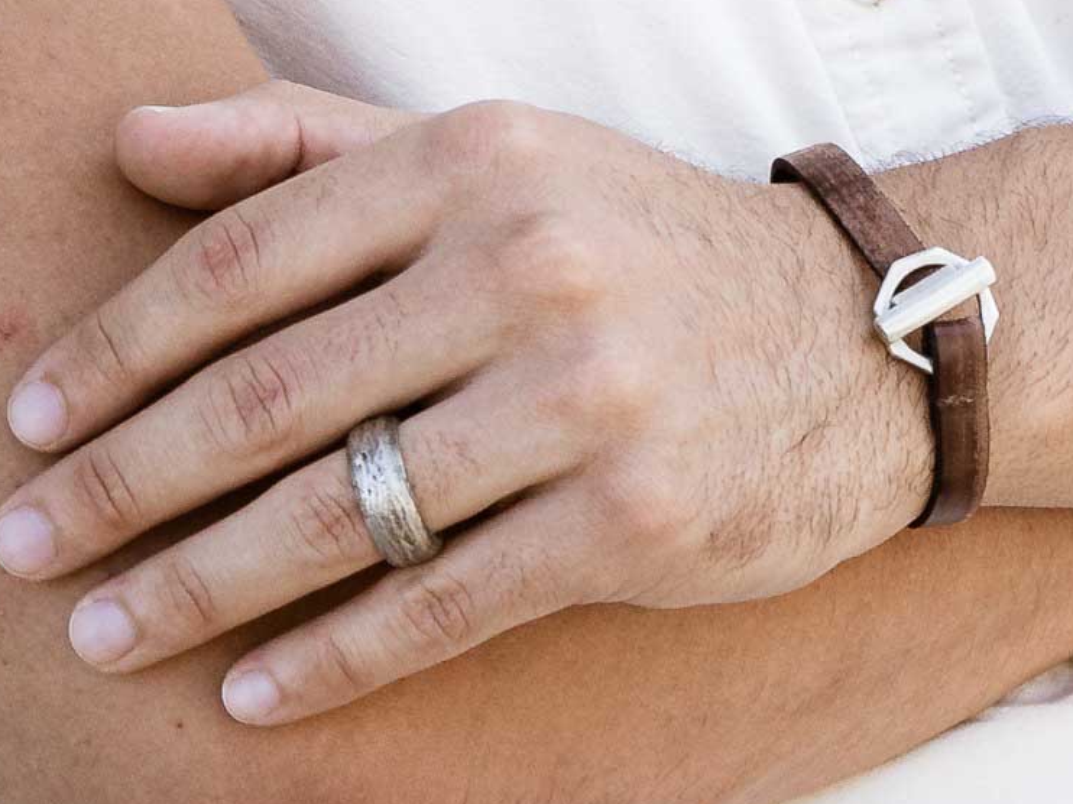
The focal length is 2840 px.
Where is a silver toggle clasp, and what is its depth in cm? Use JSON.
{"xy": [930, 298], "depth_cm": 48.9}
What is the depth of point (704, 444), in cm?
47.0
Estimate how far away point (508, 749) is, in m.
0.490
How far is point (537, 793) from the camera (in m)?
0.492
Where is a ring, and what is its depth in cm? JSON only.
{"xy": [386, 495], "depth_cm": 46.0}
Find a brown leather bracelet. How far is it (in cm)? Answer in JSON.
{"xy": [936, 334], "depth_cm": 49.1}
